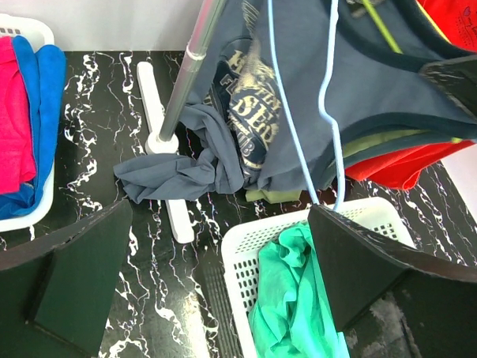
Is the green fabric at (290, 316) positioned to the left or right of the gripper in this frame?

It's right for the green fabric at (290, 316).

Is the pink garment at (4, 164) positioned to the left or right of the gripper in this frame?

It's left for the pink garment at (4, 164).

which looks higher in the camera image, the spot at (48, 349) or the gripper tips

In the camera image, the gripper tips appear higher than the spot at (48, 349).

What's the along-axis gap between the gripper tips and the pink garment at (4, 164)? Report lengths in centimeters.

17 cm.

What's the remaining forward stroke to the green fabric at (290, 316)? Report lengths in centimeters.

It's 6 cm.

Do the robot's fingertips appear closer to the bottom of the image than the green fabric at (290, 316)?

No.

